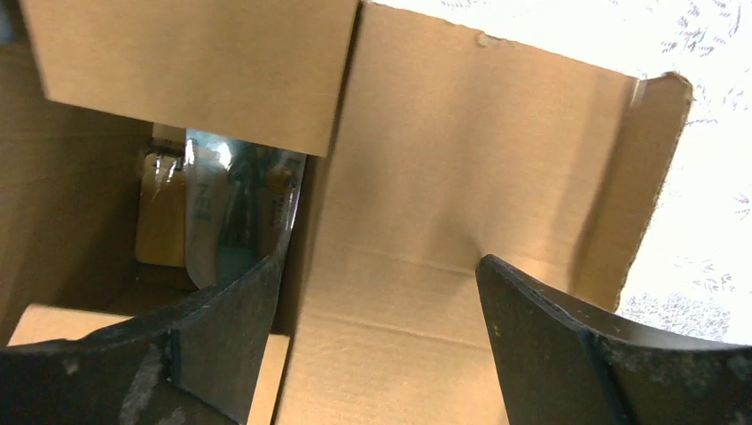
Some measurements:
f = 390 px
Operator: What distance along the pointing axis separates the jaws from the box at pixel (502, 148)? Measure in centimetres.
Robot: Approximately 3.2 centimetres
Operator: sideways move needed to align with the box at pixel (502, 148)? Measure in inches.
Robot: 1.9 inches to the right
